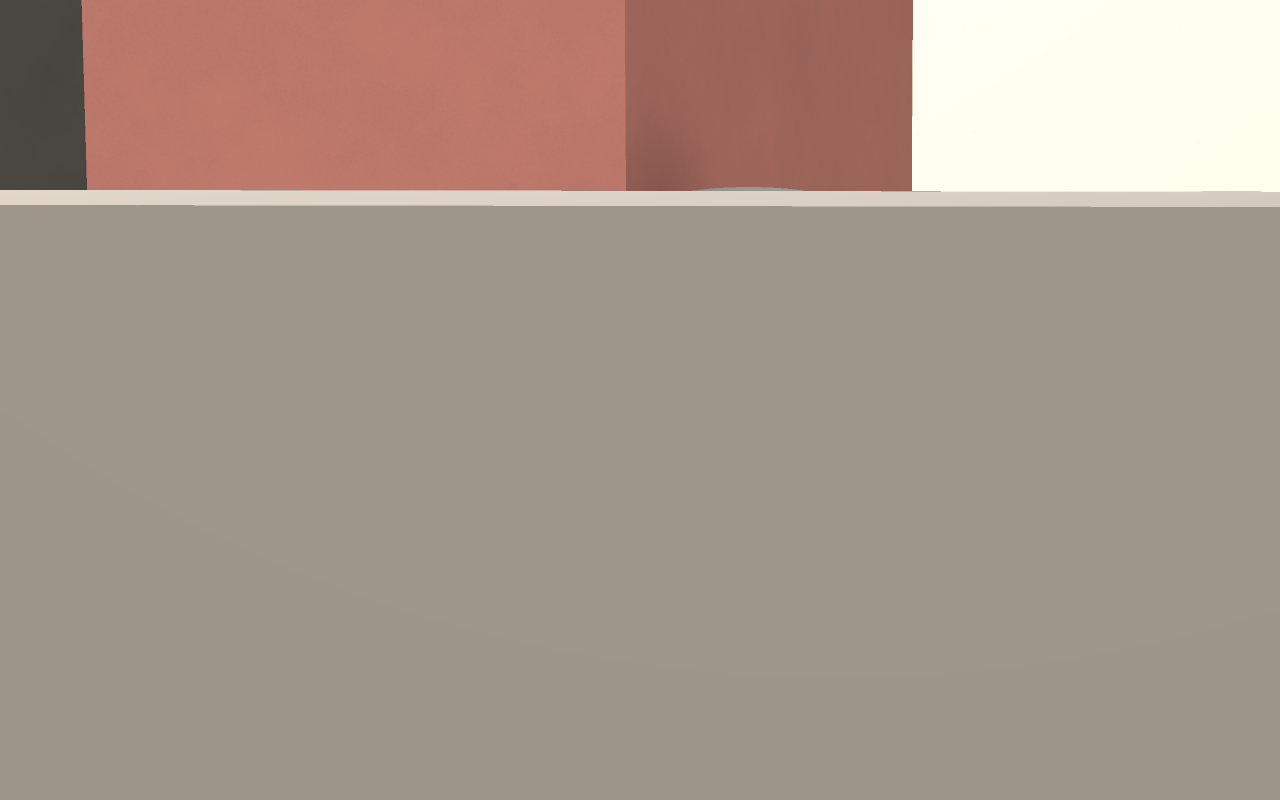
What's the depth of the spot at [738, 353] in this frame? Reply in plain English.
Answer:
The spot at [738, 353] sits 1.21 metres from the camera.
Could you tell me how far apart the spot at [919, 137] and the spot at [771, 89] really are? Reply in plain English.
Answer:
Going straight from the spot at [919, 137] to the spot at [771, 89] covers 3.35 metres.
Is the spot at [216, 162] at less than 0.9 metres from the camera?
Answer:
no
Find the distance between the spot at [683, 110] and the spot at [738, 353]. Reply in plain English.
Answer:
The segment joining the spot at [683, 110] and the spot at [738, 353] has a length of 0.54 metres.
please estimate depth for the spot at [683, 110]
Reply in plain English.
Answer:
The photo places the spot at [683, 110] at a depth of 1.74 metres.
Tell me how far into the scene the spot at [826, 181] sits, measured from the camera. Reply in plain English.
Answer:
In this image, the depth of the spot at [826, 181] is roughly 1.88 metres.
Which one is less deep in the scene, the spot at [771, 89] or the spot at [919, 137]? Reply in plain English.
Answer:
Of the spot at [919, 137] and the spot at [771, 89], the one nearer the lens is the spot at [771, 89].
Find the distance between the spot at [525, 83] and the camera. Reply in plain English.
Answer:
In camera coordinates, the spot at [525, 83] has a depth of 1.70 metres.
